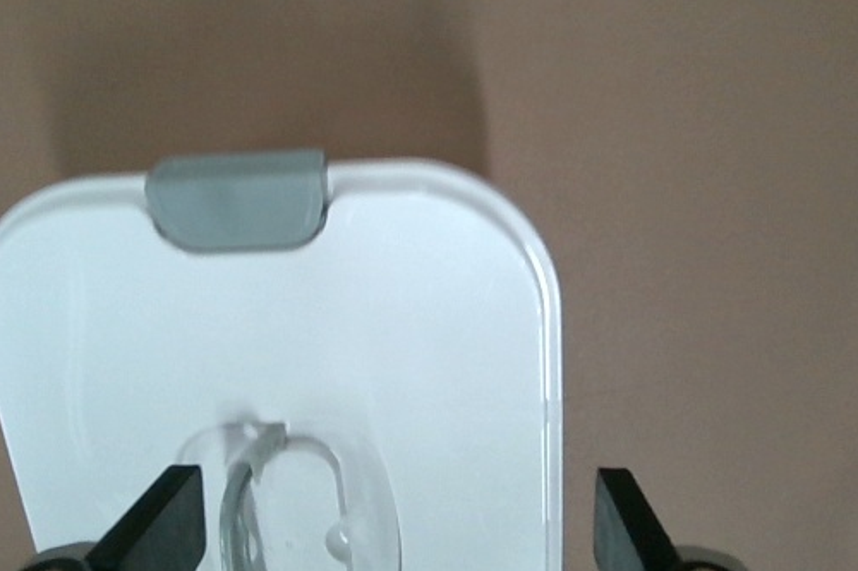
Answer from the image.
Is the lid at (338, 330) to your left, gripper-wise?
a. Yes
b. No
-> a.
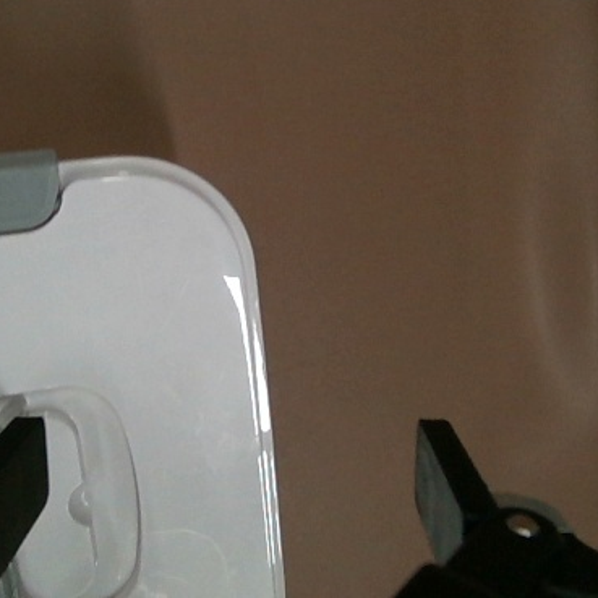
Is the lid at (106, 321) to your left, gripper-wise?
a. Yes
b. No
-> a.
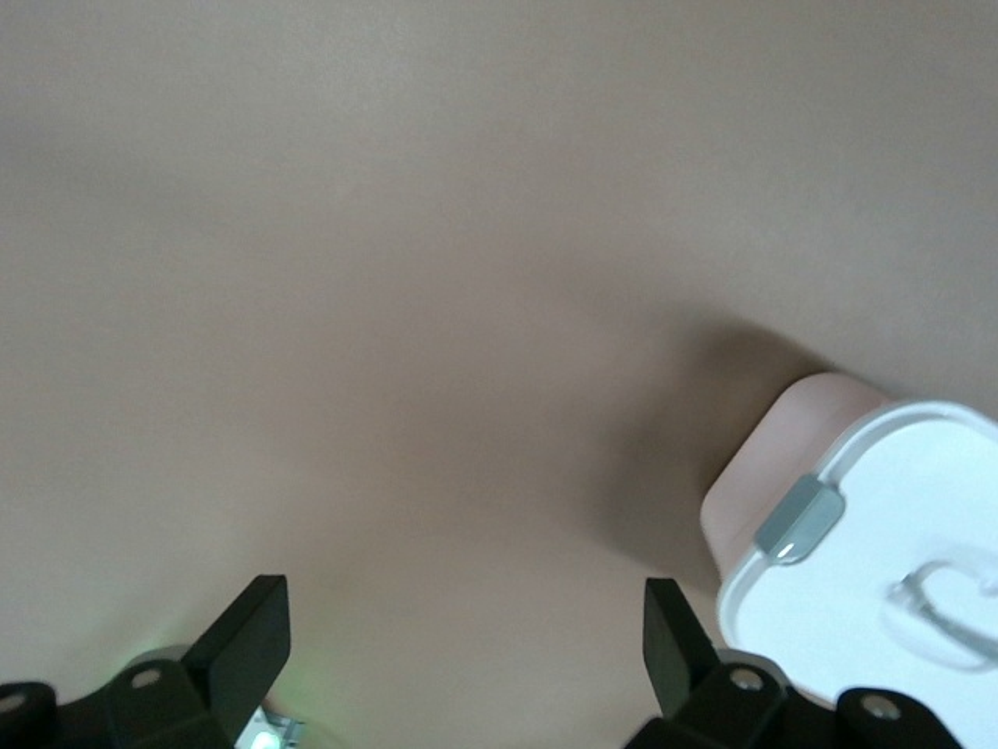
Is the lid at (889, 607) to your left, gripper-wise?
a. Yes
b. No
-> b.
